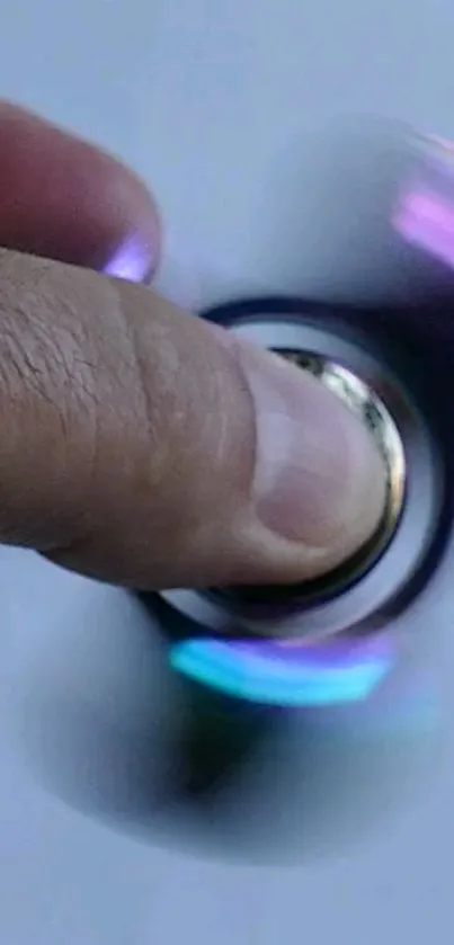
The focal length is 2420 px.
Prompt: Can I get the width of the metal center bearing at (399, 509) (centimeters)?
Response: 1.9cm

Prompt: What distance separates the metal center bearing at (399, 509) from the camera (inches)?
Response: 6.2in

